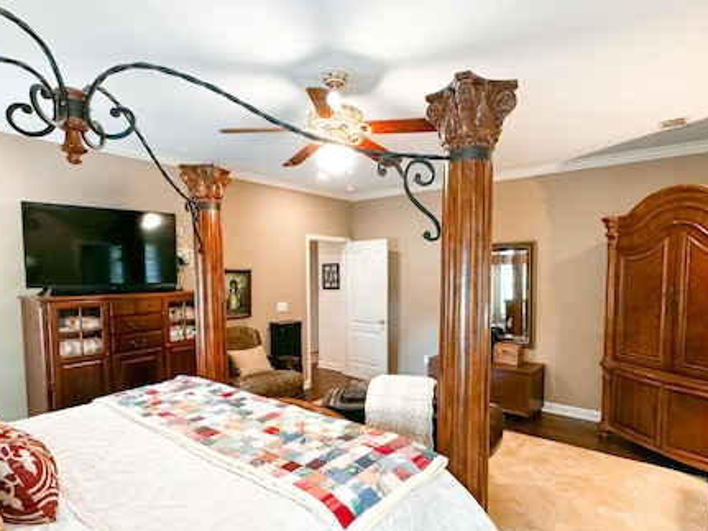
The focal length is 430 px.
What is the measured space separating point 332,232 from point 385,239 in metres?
0.76

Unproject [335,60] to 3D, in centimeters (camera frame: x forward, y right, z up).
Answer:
(239, -10, 108)

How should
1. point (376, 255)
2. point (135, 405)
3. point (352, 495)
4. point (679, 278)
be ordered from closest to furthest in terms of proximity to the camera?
point (352, 495)
point (135, 405)
point (679, 278)
point (376, 255)

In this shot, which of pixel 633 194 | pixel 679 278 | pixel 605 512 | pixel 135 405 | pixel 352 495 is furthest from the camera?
pixel 633 194

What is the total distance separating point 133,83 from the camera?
2.70 metres

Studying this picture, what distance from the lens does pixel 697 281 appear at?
10.8ft

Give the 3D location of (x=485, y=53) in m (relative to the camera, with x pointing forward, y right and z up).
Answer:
(2.36, 0.68, 1.09)

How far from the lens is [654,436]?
341 cm

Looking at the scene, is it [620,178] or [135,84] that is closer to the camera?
[135,84]

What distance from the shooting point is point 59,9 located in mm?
1984

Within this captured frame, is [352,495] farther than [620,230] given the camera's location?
No

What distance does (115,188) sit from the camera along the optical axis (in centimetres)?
395

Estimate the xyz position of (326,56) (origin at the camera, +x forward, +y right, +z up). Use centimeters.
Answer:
(235, -15, 108)

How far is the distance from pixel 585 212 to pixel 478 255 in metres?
3.41

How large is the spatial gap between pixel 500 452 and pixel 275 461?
8.84 ft

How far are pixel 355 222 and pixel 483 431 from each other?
500 cm

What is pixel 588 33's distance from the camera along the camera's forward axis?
7.21 ft

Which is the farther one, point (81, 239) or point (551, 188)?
point (551, 188)

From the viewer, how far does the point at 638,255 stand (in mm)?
3706

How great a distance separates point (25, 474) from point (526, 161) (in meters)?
4.69

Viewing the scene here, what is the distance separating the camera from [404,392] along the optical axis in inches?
88.7

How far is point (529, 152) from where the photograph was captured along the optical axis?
4244 millimetres

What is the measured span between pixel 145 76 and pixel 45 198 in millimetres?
1713
